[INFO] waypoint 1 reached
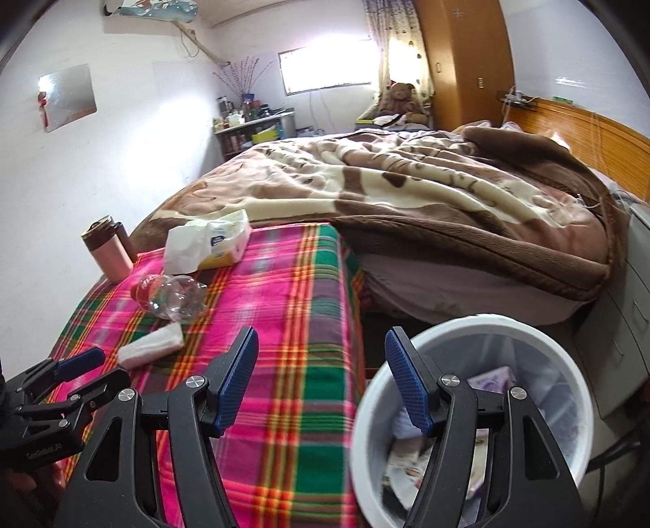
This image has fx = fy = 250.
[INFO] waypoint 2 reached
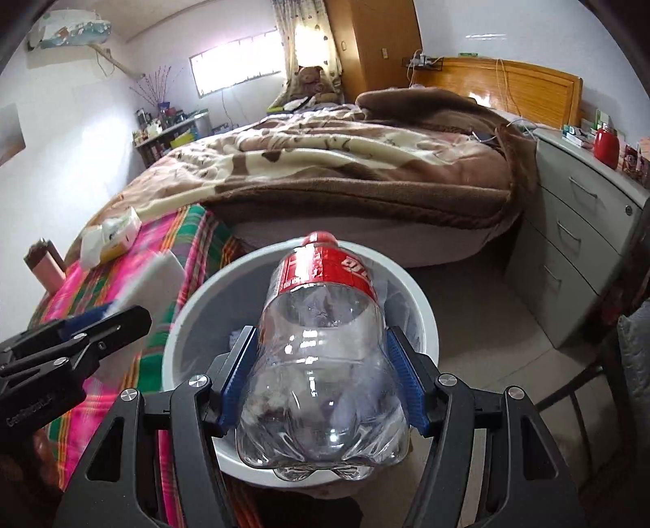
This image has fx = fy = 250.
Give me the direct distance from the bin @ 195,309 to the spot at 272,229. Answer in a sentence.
Going straight from the bin @ 195,309 to the spot at 272,229 covers 0.309 m.
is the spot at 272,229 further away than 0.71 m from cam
No.
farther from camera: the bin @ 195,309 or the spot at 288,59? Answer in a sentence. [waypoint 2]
In terms of distance to the camera, between the bin @ 195,309 and the spot at 288,59 the larger belongs to the spot at 288,59.
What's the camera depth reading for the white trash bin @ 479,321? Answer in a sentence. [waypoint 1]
The distance from the camera to the white trash bin @ 479,321 comes out to 0.216 m.
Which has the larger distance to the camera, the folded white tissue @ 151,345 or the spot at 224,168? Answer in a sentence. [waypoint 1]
From the camera's viewpoint, the farther of the folded white tissue @ 151,345 and the spot at 224,168 is the spot at 224,168.
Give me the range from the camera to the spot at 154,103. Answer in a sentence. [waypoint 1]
From where the picture was taken, the spot at 154,103 is about 1.244 m away.
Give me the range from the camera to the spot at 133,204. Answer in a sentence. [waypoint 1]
In camera coordinates, the spot at 133,204 has a depth of 1.257 m.
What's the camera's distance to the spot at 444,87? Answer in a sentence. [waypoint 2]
In camera coordinates, the spot at 444,87 has a depth of 1.156 m.
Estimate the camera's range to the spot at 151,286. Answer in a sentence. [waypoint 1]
The distance between the lens and the spot at 151,286 is 0.274 m.
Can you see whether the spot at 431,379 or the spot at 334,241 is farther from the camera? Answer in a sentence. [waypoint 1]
Seen from the camera, of the spot at 431,379 and the spot at 334,241 the further one is the spot at 334,241.
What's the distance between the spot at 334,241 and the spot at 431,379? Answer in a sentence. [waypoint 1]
The real-world distance between the spot at 334,241 and the spot at 431,379 is approximately 0.334 m.
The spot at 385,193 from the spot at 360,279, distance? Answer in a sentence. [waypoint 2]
The segment joining the spot at 385,193 and the spot at 360,279 has a length of 0.420 m.
